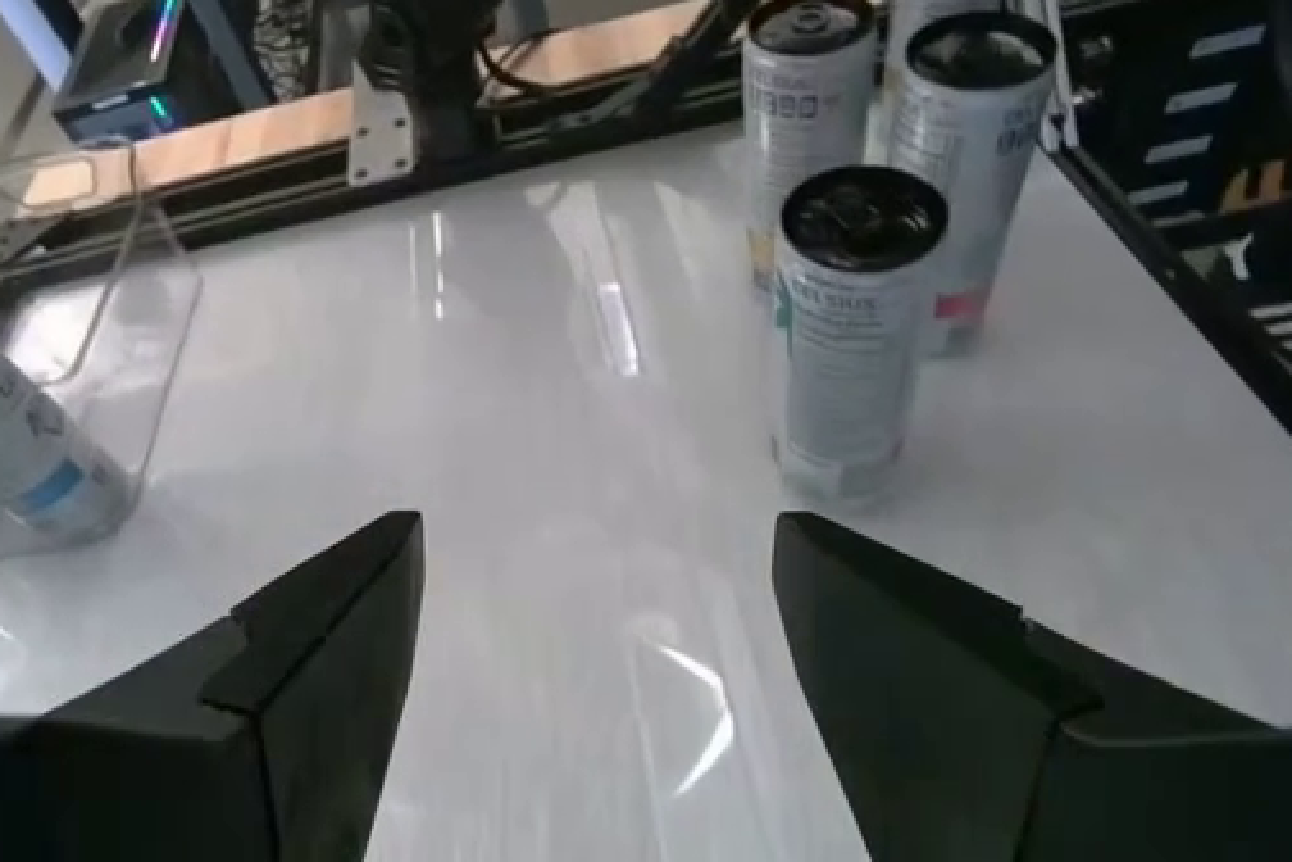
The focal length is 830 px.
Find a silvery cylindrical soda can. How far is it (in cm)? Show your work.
Pixel: (813, 39)
Opposite edges: (747, 138), (865, 138)
Size in the image = 865 − 747 = 118 px
Physical size ≈ 5.3 cm
Depth = focal length × physical size ÷ size in the image = 830 × 5.3 ÷ 118 = 37.3 cm
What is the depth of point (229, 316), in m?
0.577
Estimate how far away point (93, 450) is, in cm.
46.5
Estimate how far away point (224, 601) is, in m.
0.433
